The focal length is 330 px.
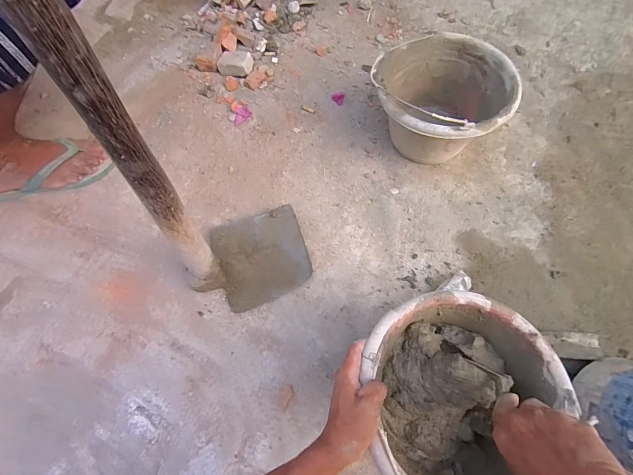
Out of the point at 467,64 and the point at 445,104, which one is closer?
the point at 467,64

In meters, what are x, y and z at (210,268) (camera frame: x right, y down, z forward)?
(-0.172, 0.050, 0.539)

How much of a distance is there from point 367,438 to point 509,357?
9.19 inches

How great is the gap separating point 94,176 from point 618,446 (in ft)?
3.13

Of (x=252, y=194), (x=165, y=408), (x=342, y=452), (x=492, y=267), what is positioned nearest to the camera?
(x=342, y=452)

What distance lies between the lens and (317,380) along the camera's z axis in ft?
1.80

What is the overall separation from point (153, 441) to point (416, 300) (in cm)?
47.4

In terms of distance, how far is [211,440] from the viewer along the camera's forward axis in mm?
530

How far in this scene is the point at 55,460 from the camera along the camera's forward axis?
52.6 cm

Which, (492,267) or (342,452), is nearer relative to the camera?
(342,452)

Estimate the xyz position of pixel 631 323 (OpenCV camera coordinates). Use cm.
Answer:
(53.2, 14.5, 56.1)

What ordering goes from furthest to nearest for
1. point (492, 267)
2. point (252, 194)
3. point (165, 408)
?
point (252, 194) > point (492, 267) > point (165, 408)

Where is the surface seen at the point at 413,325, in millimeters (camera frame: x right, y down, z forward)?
(135, 121, 459)

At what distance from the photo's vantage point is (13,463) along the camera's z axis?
0.52 meters

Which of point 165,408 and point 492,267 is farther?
point 492,267

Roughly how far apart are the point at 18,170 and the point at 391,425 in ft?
2.61

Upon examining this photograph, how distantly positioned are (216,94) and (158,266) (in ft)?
1.41

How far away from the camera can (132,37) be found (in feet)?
2.81

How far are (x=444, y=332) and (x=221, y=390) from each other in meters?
0.37

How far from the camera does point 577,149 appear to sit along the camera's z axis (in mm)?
722

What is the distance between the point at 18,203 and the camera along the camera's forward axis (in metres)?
0.67

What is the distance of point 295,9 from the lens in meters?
0.87

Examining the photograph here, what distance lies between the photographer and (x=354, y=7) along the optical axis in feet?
2.88
